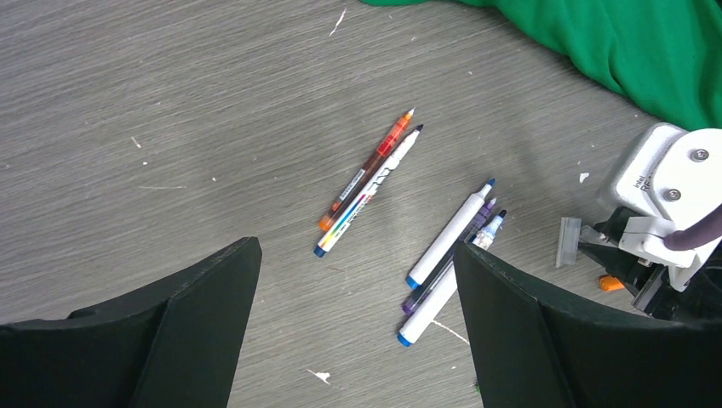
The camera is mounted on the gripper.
Q: Does the gap between the lens and pixel x=111, y=155 exceed 6 in? Return a boolean.
A: True
Q: From the viewpoint of this shot, is pixel x=481, y=61 under 30 in away? Return a boolean.
A: True
Q: What distance is there between pixel x=212, y=153 and pixel x=45, y=178?
A: 5.2 in.
